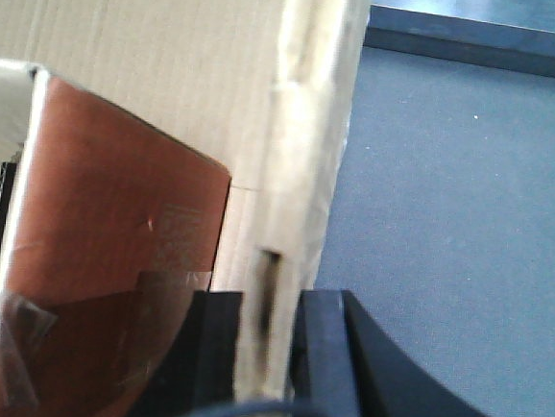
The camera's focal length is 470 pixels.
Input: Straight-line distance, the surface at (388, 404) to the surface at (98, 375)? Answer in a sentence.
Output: It's about 11.1 cm.
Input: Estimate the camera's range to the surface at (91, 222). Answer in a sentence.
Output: The surface at (91, 222) sits about 12.7 cm away.
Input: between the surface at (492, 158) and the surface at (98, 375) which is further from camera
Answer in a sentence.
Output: The more distant is the surface at (492, 158).
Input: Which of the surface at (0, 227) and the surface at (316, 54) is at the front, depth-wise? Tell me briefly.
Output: The surface at (316, 54), it seems.
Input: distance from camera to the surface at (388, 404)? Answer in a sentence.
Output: The depth is 7.0 cm.
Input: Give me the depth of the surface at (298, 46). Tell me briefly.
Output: Close to 8.8 cm.
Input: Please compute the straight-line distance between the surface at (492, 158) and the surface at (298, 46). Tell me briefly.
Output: Close to 60.5 cm.
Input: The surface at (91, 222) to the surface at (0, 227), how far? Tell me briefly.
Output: Roughly 15.2 cm in a straight line.
